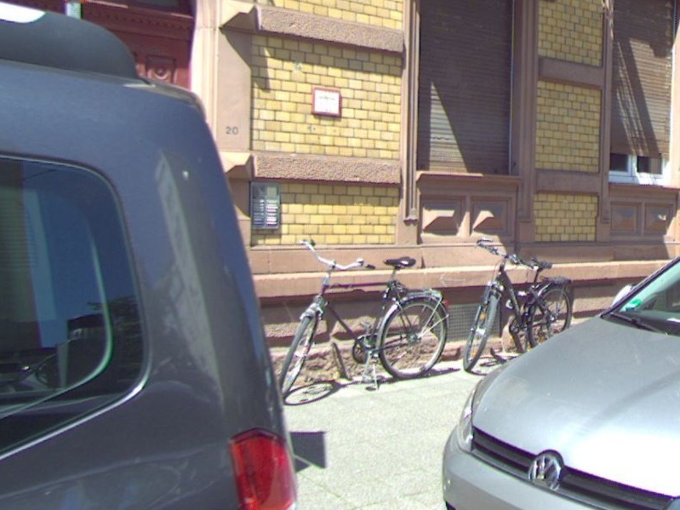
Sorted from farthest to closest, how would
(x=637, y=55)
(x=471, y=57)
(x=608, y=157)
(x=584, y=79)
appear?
(x=608, y=157), (x=637, y=55), (x=584, y=79), (x=471, y=57)

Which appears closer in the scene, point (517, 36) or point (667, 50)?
point (517, 36)

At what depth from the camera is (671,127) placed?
8.97 m

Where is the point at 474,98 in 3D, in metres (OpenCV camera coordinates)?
(1.30, -1.40, 7.72)

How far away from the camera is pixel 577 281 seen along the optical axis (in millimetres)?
3823

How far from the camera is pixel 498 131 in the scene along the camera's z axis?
7.70m

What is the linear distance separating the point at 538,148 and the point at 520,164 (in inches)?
13.6

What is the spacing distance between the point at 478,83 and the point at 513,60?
1.24 ft

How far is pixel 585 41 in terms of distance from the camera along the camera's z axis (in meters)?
8.22

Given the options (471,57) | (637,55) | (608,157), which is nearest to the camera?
(471,57)

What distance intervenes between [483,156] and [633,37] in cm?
260

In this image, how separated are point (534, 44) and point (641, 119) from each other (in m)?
1.88

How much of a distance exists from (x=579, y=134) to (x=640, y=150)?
4.10 feet

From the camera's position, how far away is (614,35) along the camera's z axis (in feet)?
28.5

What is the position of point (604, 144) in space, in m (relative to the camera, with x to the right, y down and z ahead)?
(2.88, -1.14, 8.69)

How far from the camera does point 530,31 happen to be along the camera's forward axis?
25.8ft

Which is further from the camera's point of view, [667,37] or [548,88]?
[667,37]

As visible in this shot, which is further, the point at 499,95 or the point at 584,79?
the point at 584,79

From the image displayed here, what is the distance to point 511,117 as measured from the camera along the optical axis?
306 inches

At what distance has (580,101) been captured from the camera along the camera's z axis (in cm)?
823

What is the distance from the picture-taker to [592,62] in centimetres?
850

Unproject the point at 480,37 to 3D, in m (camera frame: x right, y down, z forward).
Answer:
(1.35, -1.95, 7.70)

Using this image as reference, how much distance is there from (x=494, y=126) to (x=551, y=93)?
2.80 feet
